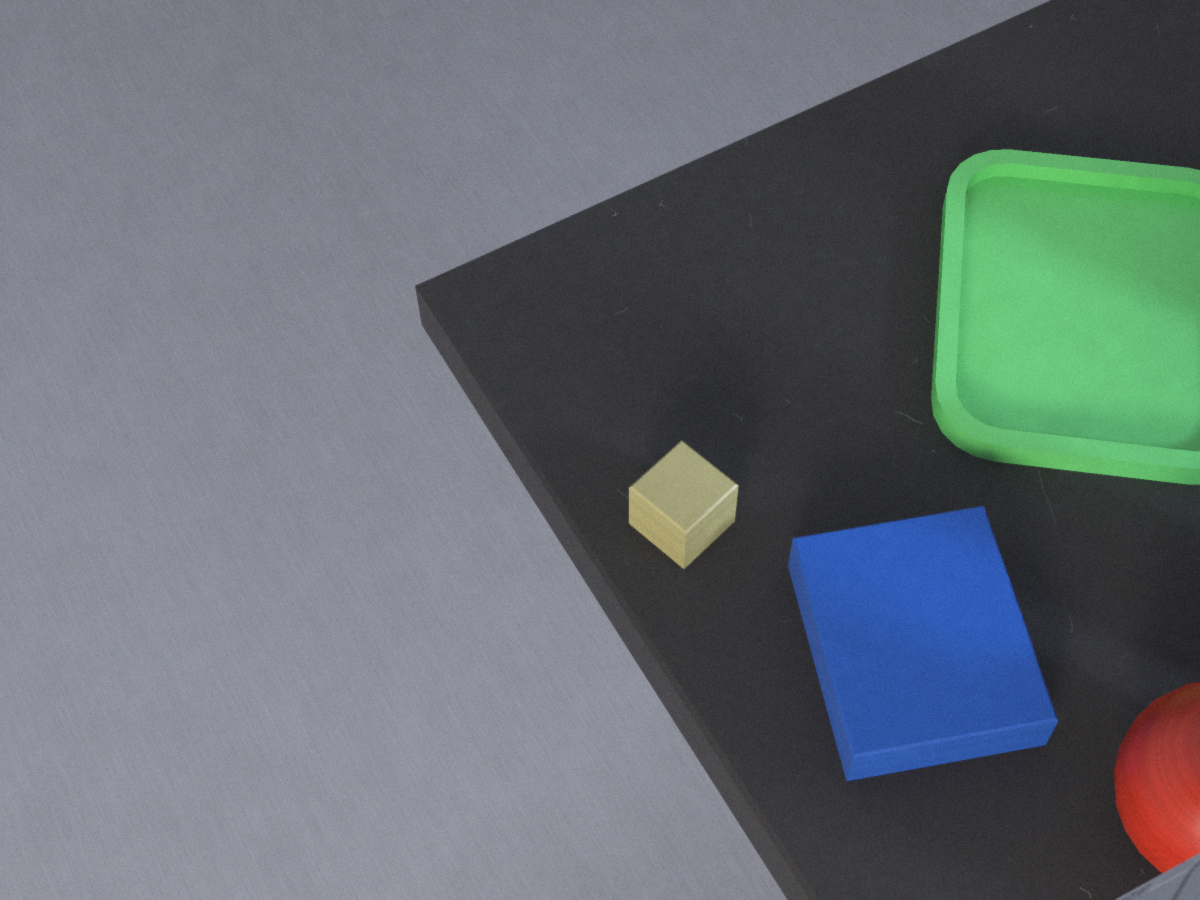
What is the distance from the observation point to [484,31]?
197.3cm

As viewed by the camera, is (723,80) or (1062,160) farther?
(723,80)

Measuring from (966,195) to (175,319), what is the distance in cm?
122.4

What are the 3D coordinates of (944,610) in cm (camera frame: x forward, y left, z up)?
(57.0, -11.3, -5.3)

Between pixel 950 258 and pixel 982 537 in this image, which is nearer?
pixel 982 537

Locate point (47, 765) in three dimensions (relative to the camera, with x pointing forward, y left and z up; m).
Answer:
(1.512, 0.483, -0.276)

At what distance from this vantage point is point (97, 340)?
5.750ft

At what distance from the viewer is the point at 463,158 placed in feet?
6.146

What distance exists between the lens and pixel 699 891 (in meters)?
1.444

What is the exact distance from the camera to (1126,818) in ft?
1.723

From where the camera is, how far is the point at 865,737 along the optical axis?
1.794ft

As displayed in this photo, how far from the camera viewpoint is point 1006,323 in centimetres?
65.4

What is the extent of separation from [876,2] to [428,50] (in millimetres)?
516

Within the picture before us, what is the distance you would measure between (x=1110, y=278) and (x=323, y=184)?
1.309 m

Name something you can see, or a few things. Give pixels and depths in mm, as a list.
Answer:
- block [682,504]: 587 mm

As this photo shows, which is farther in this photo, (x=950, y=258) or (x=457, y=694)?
(x=457, y=694)

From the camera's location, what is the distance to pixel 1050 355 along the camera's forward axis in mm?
646

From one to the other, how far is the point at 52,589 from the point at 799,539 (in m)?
1.174
